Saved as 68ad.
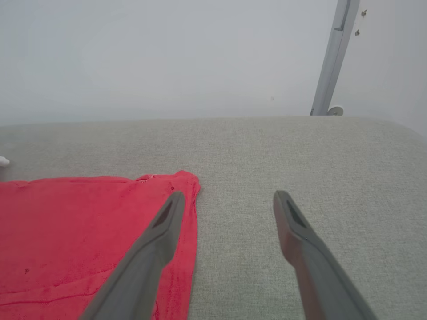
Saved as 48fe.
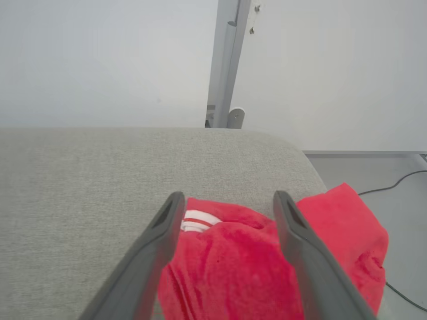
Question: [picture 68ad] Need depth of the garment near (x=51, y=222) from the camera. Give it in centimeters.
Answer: 24.8

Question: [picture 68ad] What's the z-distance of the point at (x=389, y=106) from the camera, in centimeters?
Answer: 61.9

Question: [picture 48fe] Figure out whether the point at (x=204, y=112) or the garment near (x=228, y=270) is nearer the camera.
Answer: garment near (x=228, y=270)

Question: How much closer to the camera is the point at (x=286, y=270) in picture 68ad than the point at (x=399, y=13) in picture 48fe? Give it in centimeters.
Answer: 30.7

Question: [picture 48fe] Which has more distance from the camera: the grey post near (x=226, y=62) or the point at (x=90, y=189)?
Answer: grey post near (x=226, y=62)

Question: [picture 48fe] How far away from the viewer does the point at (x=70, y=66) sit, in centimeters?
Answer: 38.6

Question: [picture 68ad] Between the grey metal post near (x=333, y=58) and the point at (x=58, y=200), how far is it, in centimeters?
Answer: 62.6

